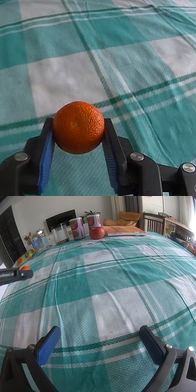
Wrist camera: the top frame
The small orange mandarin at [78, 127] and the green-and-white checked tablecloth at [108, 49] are one hundred fifty-four millimetres apart.
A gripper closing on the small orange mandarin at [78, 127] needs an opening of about thirty-two millimetres.
